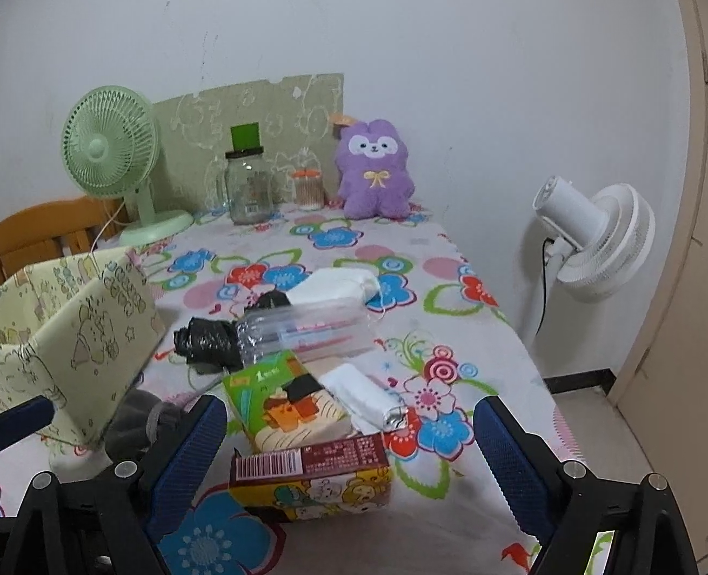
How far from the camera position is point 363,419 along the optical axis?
203mm

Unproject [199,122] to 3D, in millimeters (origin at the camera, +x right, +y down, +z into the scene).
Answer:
(-337, -368, 614)

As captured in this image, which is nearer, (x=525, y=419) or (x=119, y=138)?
(x=525, y=419)

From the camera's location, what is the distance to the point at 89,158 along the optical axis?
41.1cm

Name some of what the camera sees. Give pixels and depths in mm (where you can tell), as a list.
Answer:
- clear plastic case (308, 332)
- white folded packet (362, 397): 203 mm
- purple plush (376, 170): 564 mm
- brown snack box (308, 470): 126 mm
- white fan (595, 240): 546 mm
- pouch (135, 419): 161 mm

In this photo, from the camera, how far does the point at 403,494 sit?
0.160m

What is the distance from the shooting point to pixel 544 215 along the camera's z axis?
59.2 cm

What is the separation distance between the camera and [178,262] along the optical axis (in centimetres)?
45.9

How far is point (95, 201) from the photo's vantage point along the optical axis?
626 millimetres

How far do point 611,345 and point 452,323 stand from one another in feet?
3.690

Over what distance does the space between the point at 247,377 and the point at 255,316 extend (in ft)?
0.185

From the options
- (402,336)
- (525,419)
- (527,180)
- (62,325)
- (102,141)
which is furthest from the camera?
(527,180)

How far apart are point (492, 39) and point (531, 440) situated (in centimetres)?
78.9

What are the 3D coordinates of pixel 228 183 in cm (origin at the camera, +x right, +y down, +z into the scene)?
(-22.4, -19.1, 55.3)

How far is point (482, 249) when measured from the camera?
2.558 feet

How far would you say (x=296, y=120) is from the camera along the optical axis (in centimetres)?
63.0

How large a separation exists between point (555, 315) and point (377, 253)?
770 millimetres

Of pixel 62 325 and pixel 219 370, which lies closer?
pixel 62 325
